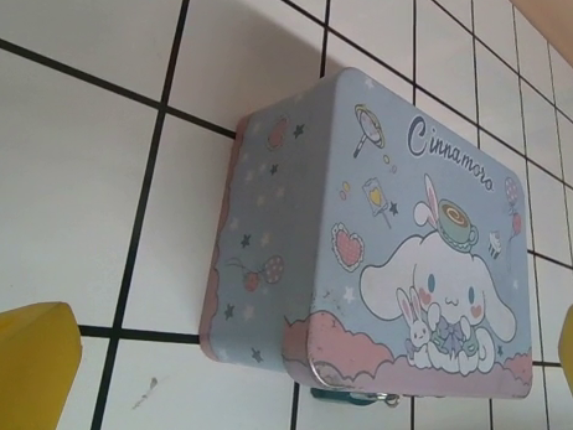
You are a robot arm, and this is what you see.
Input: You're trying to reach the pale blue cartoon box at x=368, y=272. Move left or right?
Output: The answer is right.
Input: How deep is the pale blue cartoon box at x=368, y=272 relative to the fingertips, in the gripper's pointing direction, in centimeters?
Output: Roughly 8.4 cm ahead of the tips.
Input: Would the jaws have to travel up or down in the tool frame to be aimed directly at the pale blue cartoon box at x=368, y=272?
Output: Move down.
